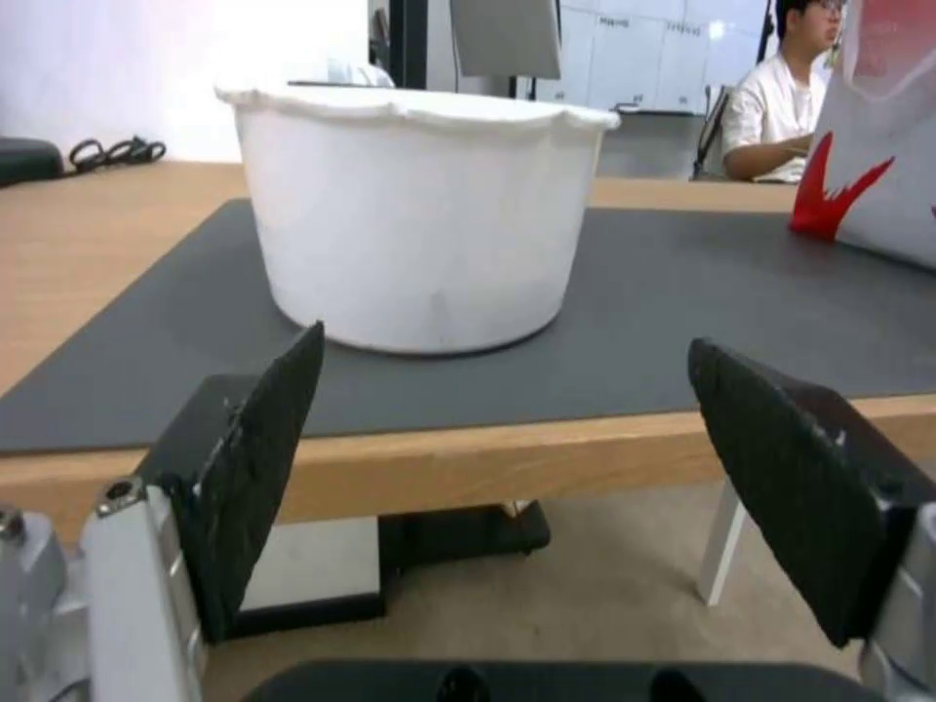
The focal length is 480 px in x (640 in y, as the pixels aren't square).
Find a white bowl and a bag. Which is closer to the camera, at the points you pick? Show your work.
White bowl: pixel (420, 213), depth ≈ 22.4 cm
Bag: pixel (866, 193), depth ≈ 48.3 cm
Depths: 22.4 < 48.3
Closer: white bowl
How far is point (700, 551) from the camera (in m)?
1.305
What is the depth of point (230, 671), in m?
0.986
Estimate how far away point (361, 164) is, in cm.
21.1
